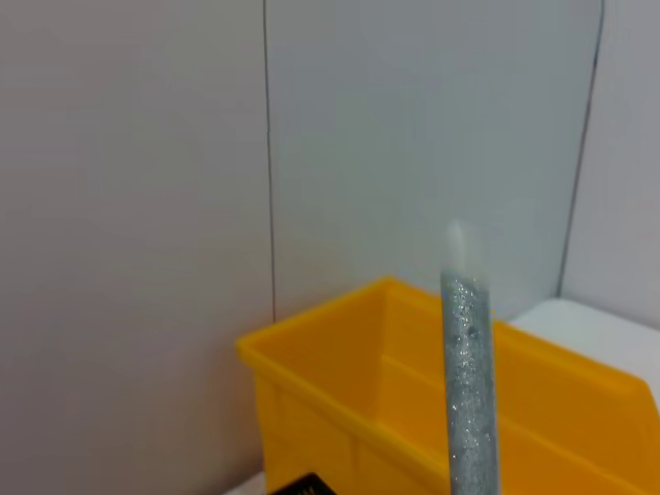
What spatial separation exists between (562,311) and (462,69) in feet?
1.038

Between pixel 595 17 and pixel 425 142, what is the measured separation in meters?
0.258

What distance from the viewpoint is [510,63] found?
0.533 meters

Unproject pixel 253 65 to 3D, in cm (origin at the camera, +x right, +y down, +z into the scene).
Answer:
(-4.0, -10.6, 36.1)

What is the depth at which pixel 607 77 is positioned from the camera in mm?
625

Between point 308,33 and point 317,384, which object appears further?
point 317,384

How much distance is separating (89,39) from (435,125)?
0.275 m

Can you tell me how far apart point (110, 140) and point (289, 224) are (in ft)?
0.441

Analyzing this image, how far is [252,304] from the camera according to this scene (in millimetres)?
411

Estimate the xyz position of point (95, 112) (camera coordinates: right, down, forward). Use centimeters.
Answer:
(-11.0, -6.7, 30.7)

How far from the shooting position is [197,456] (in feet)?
1.361

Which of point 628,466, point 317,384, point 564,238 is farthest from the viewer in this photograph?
point 564,238

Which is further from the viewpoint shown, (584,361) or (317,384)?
(317,384)

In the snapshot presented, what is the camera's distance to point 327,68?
1.309 ft

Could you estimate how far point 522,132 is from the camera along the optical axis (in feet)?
1.892

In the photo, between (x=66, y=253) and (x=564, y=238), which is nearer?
(x=66, y=253)

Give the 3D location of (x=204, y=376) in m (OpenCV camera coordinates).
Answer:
(-0.075, 0.081, 0.400)

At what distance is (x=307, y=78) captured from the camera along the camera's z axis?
39.1 cm

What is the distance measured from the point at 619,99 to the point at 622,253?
0.157 meters

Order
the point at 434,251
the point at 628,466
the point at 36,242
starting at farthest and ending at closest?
the point at 434,251
the point at 628,466
the point at 36,242

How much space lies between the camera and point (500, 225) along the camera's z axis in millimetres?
599

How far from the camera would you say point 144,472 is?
1.274 ft

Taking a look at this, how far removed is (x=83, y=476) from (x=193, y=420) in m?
0.072
